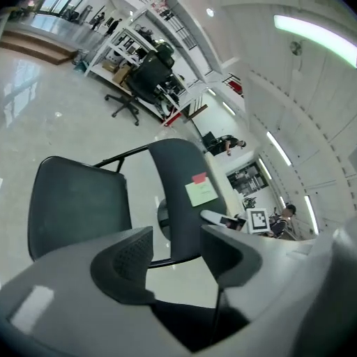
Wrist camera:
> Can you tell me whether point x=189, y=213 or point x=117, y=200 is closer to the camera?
point x=189, y=213
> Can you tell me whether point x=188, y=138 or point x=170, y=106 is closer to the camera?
point x=170, y=106
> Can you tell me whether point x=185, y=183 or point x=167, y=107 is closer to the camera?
point x=185, y=183
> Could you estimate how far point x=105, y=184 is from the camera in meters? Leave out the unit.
0.401
